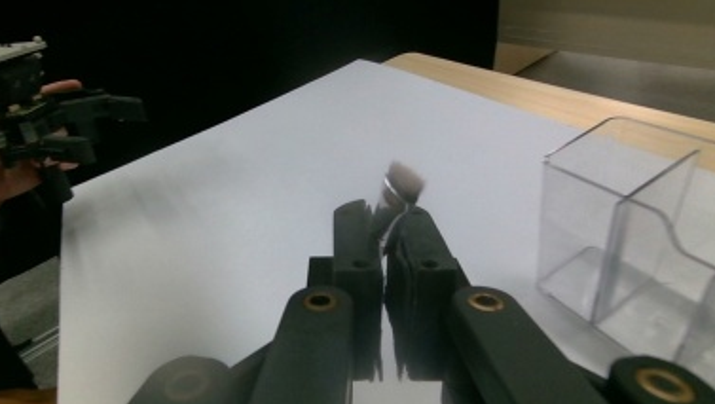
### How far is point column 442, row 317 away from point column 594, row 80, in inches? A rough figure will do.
74

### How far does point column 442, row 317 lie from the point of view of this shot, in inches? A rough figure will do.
3

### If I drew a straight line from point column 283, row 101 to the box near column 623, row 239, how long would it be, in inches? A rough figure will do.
21

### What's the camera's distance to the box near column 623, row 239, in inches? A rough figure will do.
8

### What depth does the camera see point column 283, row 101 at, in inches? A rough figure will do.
25

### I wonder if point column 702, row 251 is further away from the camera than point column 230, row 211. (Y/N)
N

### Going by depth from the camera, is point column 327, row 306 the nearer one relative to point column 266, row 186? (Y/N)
Y

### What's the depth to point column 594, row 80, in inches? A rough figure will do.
65

